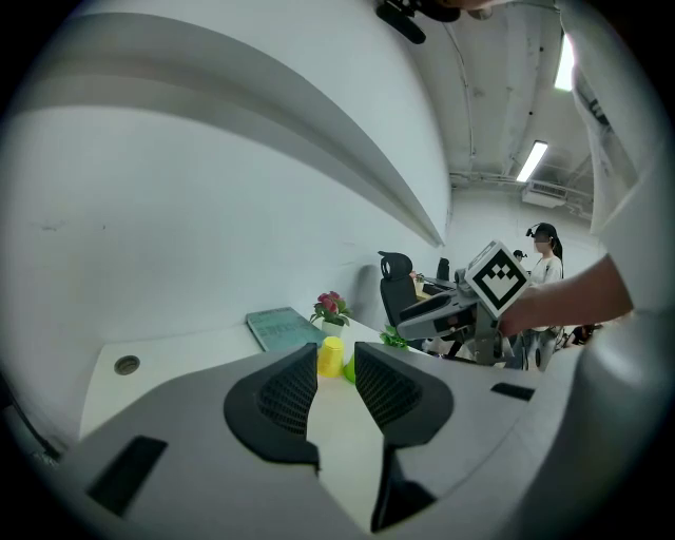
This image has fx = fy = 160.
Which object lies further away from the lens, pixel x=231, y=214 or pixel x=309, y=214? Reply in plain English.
Pixel x=309, y=214 is the more distant one.

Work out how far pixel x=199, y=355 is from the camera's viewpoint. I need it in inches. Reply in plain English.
About 11.1 in from the camera.

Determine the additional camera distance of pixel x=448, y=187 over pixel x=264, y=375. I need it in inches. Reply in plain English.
110.7 in farther.

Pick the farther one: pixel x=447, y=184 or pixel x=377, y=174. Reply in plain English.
Pixel x=447, y=184, I'd say.

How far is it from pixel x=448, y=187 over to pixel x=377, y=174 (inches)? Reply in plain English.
Around 131.1 in.

